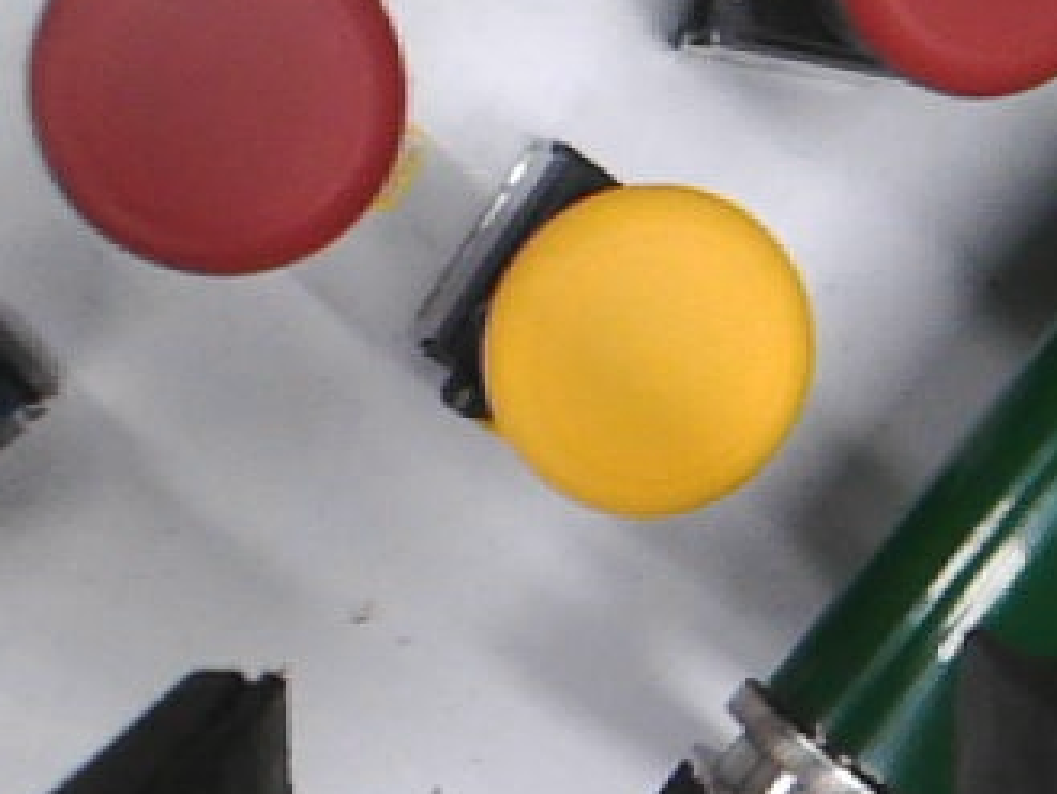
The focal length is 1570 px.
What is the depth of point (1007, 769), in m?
0.114
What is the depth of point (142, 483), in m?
0.244
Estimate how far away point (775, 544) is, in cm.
26.8
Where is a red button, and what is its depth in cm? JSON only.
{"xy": [213, 56], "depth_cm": 16.4}
